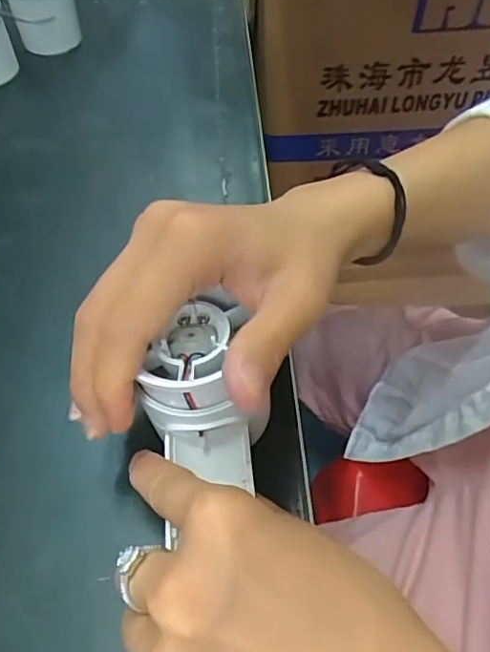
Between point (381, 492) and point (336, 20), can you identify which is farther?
point (381, 492)

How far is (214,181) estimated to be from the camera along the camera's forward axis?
1.163 feet

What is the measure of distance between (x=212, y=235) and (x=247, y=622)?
115 millimetres

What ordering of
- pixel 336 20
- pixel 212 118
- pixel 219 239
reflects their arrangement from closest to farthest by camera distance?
pixel 219 239 < pixel 212 118 < pixel 336 20

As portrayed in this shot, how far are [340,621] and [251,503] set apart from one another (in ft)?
0.127

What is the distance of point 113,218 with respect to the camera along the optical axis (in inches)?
13.50

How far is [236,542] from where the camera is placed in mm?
148

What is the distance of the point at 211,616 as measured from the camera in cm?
14.3

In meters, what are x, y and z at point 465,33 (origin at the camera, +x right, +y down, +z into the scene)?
(0.197, -0.261, 0.482)

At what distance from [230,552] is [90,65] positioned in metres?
0.423

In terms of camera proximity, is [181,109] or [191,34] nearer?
[181,109]

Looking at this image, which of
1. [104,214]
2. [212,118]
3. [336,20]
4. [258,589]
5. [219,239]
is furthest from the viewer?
[336,20]

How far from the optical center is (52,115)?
15.90 inches

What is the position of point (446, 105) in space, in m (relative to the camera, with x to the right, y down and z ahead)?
(0.200, -0.220, 0.540)

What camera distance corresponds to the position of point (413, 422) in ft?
1.497

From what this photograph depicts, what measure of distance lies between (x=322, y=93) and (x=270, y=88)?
0.166 feet

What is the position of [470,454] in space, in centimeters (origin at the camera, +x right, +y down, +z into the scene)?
(15.7, 9.0, 38.5)

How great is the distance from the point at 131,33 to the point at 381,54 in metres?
0.227

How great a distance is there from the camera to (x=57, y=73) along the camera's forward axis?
44.2 cm

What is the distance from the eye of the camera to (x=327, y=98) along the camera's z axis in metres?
0.531

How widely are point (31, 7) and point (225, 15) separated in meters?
0.166

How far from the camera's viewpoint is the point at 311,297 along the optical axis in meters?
0.190

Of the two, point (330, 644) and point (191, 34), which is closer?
point (330, 644)
